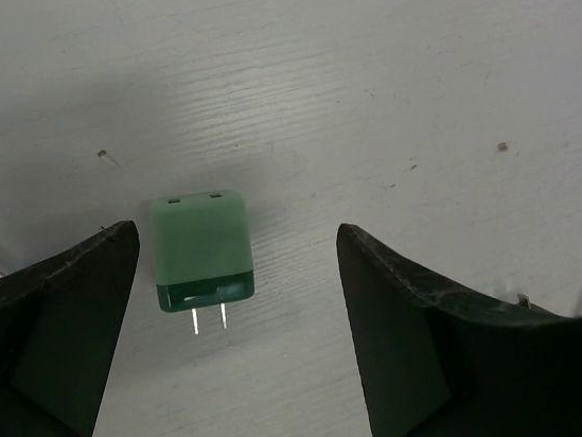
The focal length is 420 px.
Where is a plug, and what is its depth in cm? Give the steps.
Location: (203, 261)
Endpoints: (153, 268), (251, 257)
Size in the image = √((251 − 153)² + (268 − 257)²) = 99 px
Physical size ≈ 4.0 cm
Depth = focal length × physical size ÷ size in the image = 420 × 4.0 ÷ 99 = 17.0 cm
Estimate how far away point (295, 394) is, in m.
0.218
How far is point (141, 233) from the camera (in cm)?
18.9
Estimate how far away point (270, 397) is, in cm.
21.5
